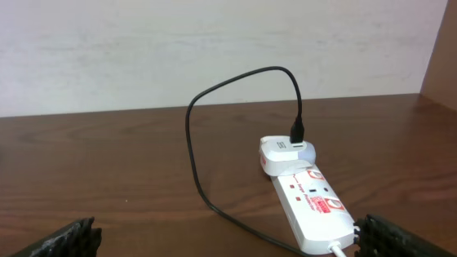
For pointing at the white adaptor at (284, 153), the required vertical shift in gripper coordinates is down.
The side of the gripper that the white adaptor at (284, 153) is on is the right.
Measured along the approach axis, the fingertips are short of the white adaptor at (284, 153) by 9.1 inches.
